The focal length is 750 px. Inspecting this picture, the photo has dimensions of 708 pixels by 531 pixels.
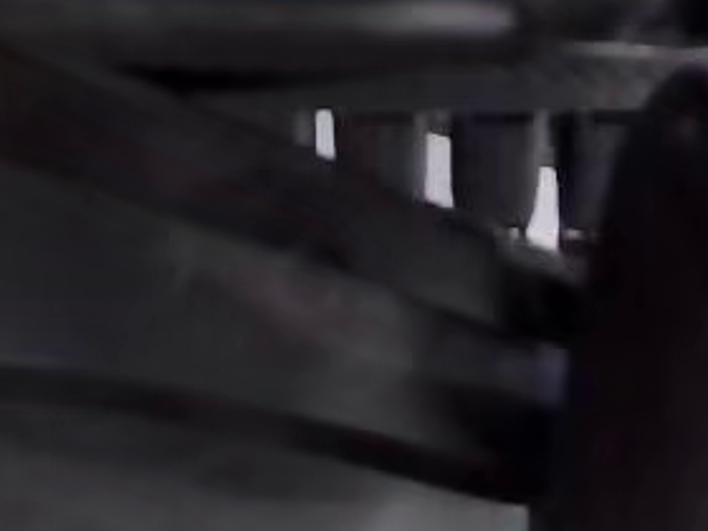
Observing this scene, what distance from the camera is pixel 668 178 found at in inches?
1.96

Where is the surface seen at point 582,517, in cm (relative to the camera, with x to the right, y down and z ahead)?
(1.9, 2.1, 6.0)

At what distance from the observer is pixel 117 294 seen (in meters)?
0.068

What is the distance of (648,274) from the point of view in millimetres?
52

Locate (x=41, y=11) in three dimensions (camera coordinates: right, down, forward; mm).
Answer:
(-23, -19, 61)

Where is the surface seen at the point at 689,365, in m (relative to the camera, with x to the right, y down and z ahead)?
(0.022, 0.007, 0.047)

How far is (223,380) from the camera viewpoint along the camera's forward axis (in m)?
0.069

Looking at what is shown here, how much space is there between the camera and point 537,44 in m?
0.053

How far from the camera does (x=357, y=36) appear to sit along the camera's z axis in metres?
0.055

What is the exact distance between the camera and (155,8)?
58 millimetres

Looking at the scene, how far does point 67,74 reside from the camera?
0.064 m

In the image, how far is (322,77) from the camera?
63 mm

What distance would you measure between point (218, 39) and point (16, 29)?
0.054ft
